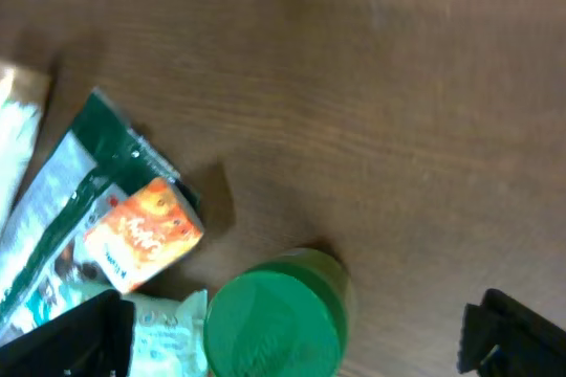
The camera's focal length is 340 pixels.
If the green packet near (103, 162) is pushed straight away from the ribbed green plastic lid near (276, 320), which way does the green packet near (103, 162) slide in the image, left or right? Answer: left
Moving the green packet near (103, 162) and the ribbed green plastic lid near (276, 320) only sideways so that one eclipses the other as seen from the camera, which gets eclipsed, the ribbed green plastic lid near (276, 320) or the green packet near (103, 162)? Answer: the green packet
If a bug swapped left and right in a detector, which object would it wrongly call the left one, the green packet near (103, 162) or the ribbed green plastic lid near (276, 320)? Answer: the ribbed green plastic lid
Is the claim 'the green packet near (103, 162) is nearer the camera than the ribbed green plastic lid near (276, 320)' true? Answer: no
